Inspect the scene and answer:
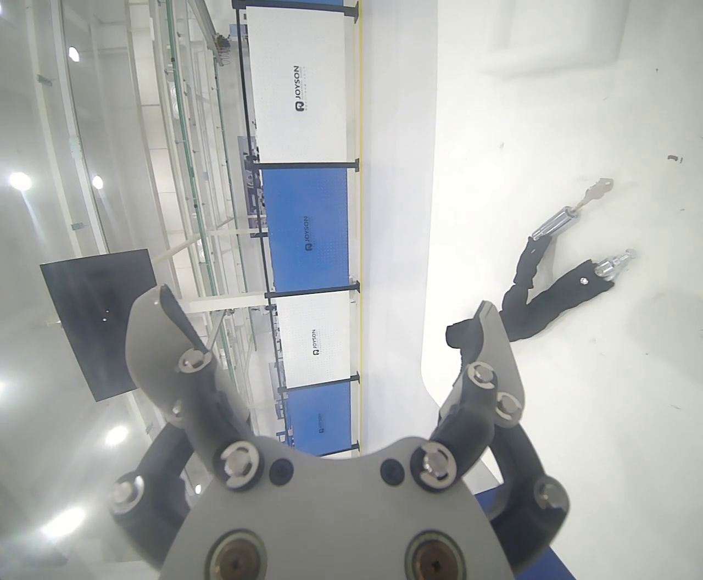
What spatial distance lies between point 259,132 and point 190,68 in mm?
4885

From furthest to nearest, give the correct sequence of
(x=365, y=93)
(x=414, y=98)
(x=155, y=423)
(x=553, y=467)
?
(x=155, y=423)
(x=365, y=93)
(x=414, y=98)
(x=553, y=467)

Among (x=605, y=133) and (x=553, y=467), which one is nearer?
(x=605, y=133)

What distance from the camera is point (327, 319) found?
3454mm

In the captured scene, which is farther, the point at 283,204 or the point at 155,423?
the point at 155,423

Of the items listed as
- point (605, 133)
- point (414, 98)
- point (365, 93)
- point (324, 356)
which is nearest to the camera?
point (605, 133)

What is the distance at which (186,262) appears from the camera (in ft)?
19.953

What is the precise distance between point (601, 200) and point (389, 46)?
7.945ft

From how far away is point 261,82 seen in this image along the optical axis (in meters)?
2.410

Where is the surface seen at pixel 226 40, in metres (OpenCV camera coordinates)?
(-2.568, -5.621, 5.512)

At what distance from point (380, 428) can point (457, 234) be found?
121.50 inches

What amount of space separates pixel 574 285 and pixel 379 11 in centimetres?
283.3

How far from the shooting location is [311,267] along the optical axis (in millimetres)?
3180

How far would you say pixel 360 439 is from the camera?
13.428ft

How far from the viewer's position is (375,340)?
290.6cm

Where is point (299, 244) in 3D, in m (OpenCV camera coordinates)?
(-0.475, -0.538, 3.049)

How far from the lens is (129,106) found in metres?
4.406

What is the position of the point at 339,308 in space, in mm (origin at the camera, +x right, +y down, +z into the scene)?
(-12, 239, 3446)

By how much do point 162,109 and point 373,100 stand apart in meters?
4.999

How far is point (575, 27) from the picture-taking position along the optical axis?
234 millimetres

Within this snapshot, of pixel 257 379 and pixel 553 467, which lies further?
pixel 257 379

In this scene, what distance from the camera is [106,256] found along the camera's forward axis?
255.3cm

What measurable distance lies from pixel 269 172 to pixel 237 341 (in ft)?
14.191
